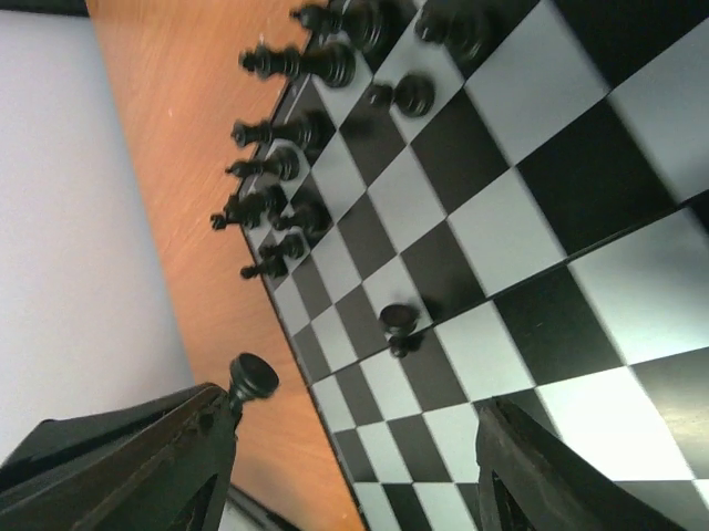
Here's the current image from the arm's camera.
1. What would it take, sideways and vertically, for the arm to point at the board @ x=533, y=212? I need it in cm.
right: 5.1, then up: 2.7
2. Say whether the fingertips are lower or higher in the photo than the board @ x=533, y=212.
lower
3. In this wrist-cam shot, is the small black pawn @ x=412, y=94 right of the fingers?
yes
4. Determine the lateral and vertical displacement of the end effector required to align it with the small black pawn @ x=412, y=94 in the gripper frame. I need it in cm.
right: 1.7, then up: 5.6
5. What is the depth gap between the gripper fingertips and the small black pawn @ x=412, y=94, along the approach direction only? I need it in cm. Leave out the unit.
8.5
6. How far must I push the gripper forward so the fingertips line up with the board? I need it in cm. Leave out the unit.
5.2
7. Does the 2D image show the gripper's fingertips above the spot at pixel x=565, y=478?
yes
